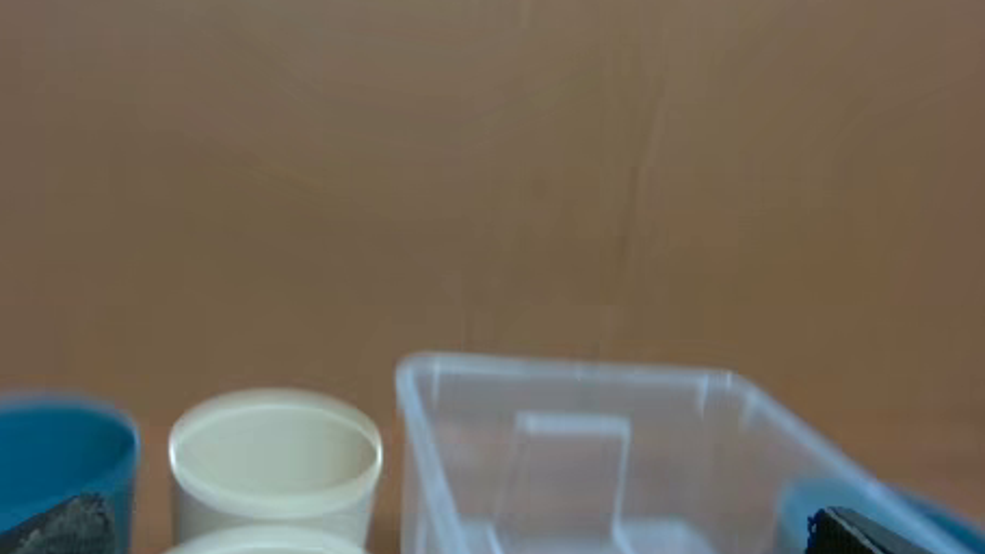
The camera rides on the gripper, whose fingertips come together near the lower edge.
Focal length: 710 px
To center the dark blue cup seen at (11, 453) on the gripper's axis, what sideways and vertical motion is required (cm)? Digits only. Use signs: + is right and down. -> [-20.1, 13.3]
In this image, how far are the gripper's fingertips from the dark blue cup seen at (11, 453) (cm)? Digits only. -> 29.7
